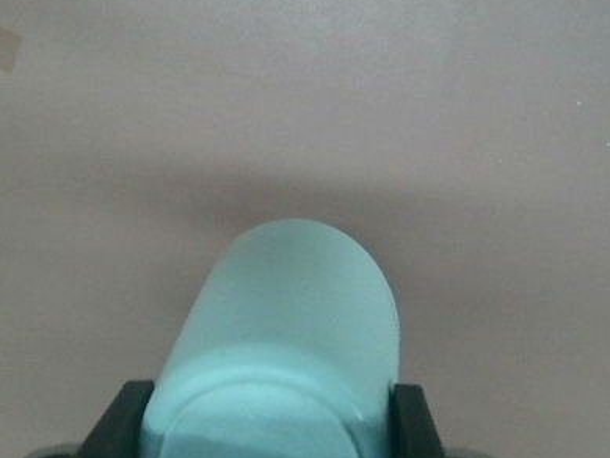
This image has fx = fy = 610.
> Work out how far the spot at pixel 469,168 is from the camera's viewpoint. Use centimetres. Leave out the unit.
37.0
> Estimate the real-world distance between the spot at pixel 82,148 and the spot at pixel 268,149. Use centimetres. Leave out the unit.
11.6
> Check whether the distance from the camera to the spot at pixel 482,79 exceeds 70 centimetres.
No.
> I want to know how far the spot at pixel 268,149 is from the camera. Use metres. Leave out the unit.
0.371
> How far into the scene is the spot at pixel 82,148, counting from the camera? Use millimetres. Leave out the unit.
375
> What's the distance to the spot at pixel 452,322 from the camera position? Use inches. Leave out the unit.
15.6
